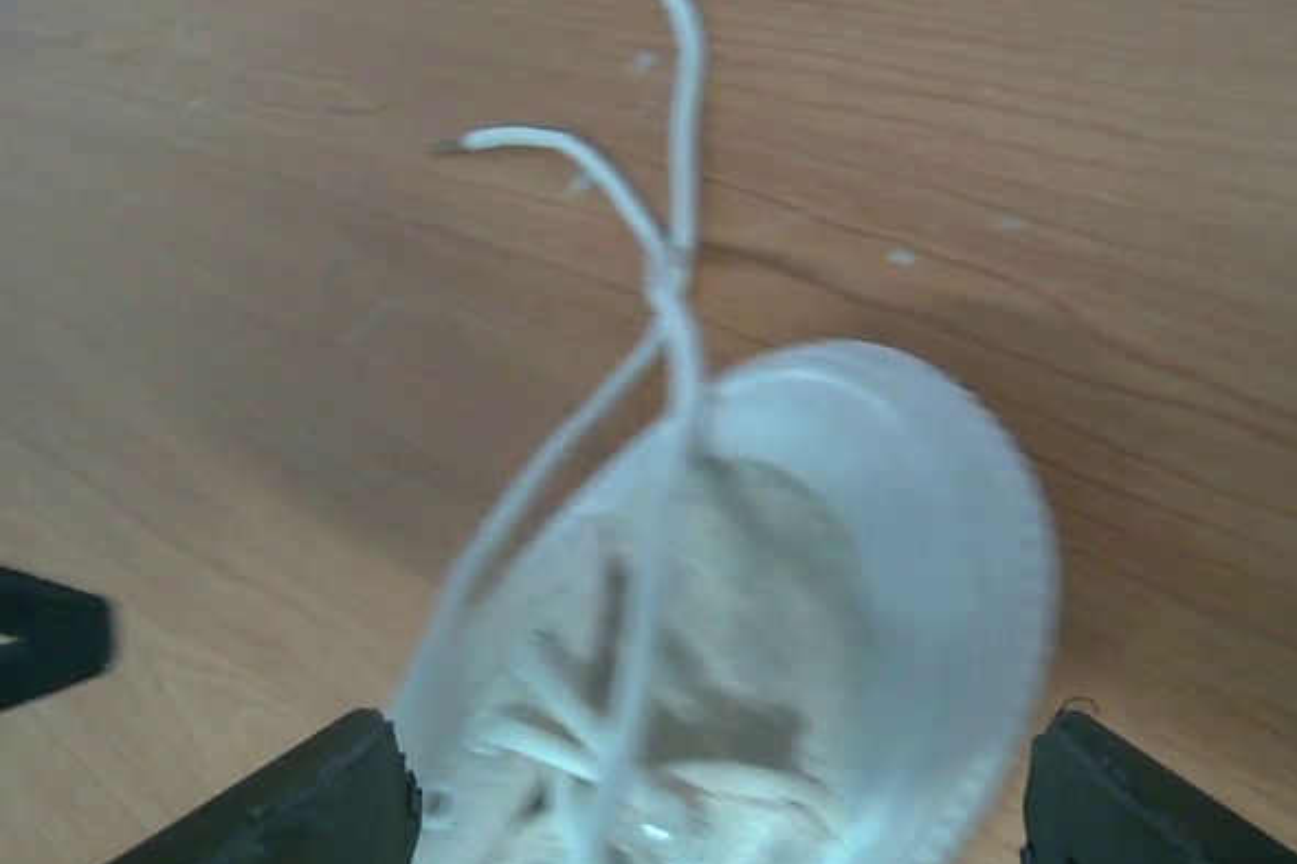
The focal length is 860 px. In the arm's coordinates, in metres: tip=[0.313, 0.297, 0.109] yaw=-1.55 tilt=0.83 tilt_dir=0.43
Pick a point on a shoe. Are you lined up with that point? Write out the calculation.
Shoe: at (706, 737)
Spot straight below the gripper: (847, 743)
Offset right in the picture ≈ -0.023 m
Offset up in the picture ≈ 0.000 m
Picture right, in the arm's axes = (cos(yaw), sin(yaw)) = (cos(-1.55), sin(-1.55)) = (0.021, -1.000)
Picture up, in the arm's axes = (-sin(yaw), cos(yaw)) = (1.000, 0.021)
Move = offset right × picture right + offset up × picture up = -0.023 × (0.021, -1.000) + 0.000 × (1.000, 0.021) = (0.000, 0.023) m
Goal = tip + move = (0.313, 0.297) + (0.000, 0.023) = (0.313, 0.320) m
Length of the move = √(0.000² + 0.023²) = 0.023 m
Lined up (within 0.02 m)? 0.023 ≥ 0.02, so no
